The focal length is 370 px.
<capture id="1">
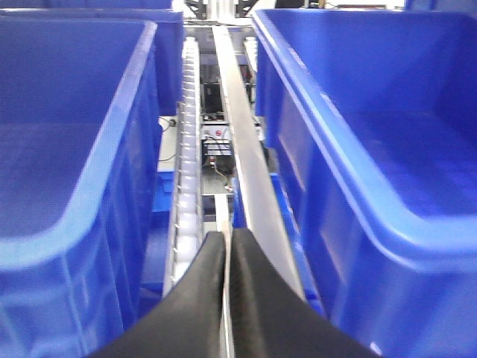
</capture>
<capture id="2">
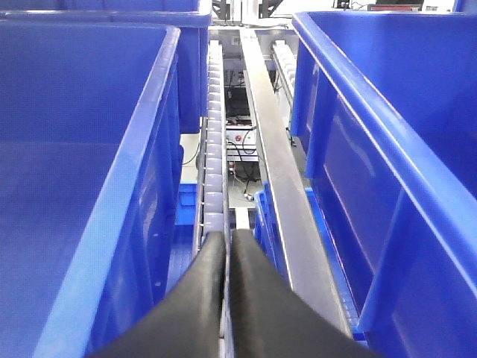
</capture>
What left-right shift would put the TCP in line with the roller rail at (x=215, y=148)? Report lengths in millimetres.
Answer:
15 millimetres to the left
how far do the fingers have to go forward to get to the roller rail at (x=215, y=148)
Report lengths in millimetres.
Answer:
396 millimetres
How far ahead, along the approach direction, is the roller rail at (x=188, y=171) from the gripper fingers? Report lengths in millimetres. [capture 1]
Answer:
364 millimetres
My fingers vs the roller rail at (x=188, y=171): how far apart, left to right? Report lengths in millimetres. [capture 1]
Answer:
52 millimetres to the left
